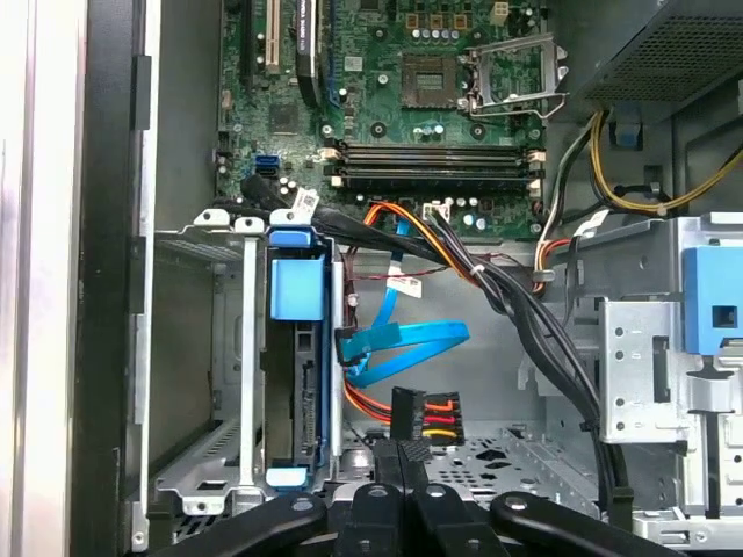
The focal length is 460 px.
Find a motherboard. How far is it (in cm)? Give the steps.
Location: (350, 95)
Edge pixels: (219, 114), (542, 122)
Size in pixels = √((542 - 219)² + (122 - 114)²) = 323 px
True size ≈ 24.2 cm
Distance from the camera = focal length · true size / size in pixels = 460 · 24.2 / 323 = 34.5 cm
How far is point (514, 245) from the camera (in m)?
0.353
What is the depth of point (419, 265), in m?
0.314
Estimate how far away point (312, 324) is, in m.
0.203
